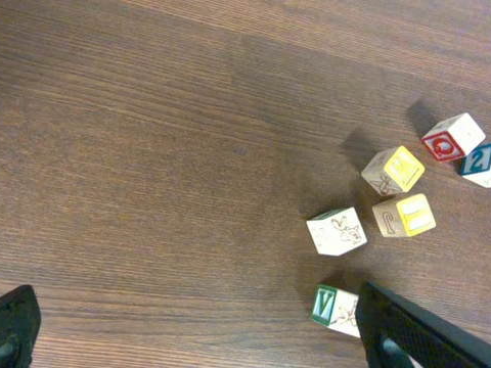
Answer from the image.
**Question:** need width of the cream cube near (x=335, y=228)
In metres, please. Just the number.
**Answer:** 0.039

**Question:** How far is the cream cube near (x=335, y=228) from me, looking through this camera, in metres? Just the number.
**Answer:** 0.262

